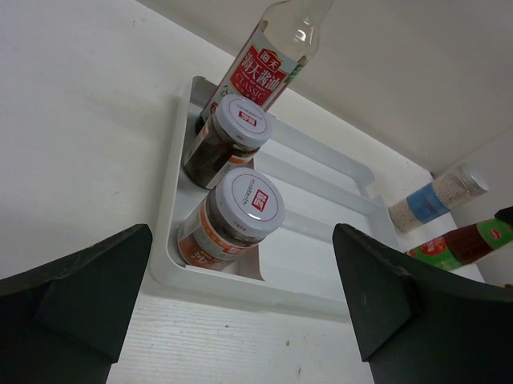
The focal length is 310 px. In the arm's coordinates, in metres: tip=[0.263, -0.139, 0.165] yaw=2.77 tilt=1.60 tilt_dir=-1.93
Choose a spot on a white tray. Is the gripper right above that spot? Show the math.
White tray: pixel (291, 271)
Where the gripper would land: (135, 323)
Gap right in the picture ≈ 0.160 m
Gap up in the picture ≈ 0.089 m
Picture right, in the arm's axes = (cos(yaw), sin(yaw)) = (cos(2.77), sin(2.77)) = (-0.932, 0.363)
Picture up, in the arm's axes = (-sin(yaw), cos(yaw)) = (-0.363, -0.932)
Move = gap right * picture right + gap up * picture up = 0.160 * (-0.932, 0.363) + 0.089 * (-0.363, -0.932) = (-0.181, -0.025) m
New position = tip + move = (0.263, -0.139) + (-0.181, -0.025) = (0.082, -0.164) m
Length of the move = sqrt((-0.181)^2 + (-0.025)^2) = 0.183 m
Lined up (within 0.02 m)? 0.183 >= 0.02, so no
